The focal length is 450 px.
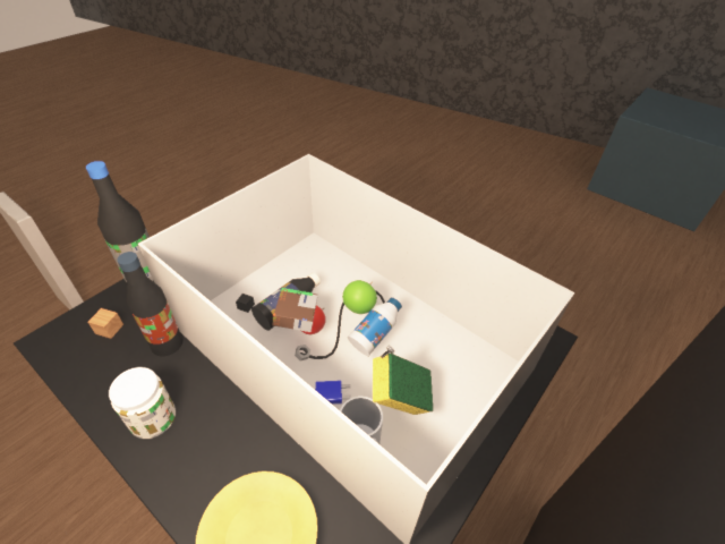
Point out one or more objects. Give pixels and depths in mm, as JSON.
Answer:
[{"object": "box", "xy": [295, 309], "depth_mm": 830}, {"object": "plug", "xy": [332, 391], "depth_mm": 808}, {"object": "block", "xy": [105, 323], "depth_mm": 878}, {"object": "jar", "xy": [142, 402], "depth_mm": 690}]

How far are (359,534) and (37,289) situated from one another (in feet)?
6.37

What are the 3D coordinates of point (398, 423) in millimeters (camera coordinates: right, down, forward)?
(62, 261, 786)

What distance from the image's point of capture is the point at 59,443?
1.50 metres

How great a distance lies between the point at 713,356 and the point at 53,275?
75.39 inches

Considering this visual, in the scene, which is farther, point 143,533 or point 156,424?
point 143,533

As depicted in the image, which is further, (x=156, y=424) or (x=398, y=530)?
(x=156, y=424)

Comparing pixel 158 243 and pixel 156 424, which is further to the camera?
pixel 158 243

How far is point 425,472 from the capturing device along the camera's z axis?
28.69 inches

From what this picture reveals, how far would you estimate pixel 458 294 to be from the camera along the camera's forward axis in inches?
35.28

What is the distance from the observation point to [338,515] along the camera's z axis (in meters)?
0.68

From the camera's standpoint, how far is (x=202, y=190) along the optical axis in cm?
251.5

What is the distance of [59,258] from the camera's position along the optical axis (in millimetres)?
2109

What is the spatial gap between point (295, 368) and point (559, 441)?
1.13m

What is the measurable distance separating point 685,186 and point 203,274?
2420 mm

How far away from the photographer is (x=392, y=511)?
61.8 centimetres

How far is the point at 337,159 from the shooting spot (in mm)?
2784

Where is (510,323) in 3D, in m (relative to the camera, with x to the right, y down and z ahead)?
(0.274, 0.095, 0.843)
